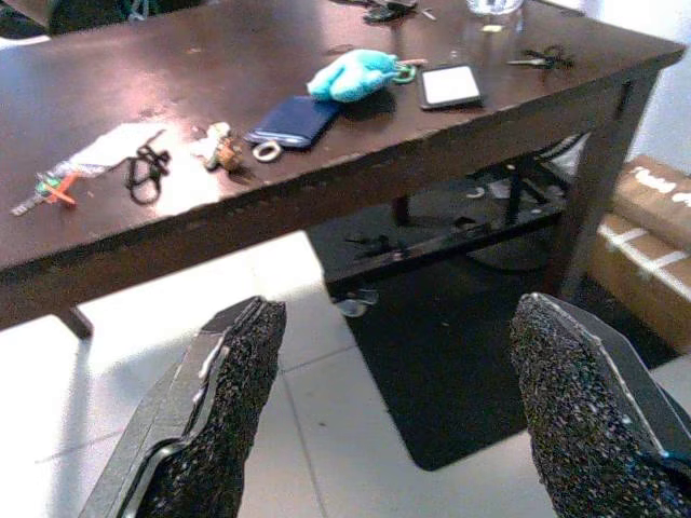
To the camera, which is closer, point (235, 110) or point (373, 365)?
point (235, 110)

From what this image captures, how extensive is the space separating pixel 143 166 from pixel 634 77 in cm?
52.6

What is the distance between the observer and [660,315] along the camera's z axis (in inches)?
37.05

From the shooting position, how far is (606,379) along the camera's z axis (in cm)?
7.3

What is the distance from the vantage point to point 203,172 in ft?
1.35

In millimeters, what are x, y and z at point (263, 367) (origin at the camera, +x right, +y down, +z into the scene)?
(-19, 25, 99)

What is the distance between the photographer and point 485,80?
1.604 feet

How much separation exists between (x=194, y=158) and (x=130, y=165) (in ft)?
0.20

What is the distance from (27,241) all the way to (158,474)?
39.1 cm

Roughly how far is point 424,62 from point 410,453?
27.82 inches

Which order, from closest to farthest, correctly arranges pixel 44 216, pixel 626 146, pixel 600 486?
pixel 600 486, pixel 44 216, pixel 626 146

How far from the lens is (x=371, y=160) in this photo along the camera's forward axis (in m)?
0.41

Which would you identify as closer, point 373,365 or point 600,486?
point 600,486

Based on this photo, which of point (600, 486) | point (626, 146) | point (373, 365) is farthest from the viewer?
point (373, 365)

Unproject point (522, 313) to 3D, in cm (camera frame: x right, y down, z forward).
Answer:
(4.1, 1.3, 10.5)

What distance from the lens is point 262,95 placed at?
1.706 ft

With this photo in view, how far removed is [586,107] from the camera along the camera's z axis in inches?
18.54

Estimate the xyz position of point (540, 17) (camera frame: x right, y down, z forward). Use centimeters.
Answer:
(27.3, -34.4, 62.5)

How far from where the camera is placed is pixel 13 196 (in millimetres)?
415

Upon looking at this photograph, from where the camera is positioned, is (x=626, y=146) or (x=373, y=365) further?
(x=373, y=365)

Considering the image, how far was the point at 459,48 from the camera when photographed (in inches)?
22.71

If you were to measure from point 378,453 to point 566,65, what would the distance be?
0.74 meters

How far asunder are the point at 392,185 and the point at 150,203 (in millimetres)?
222
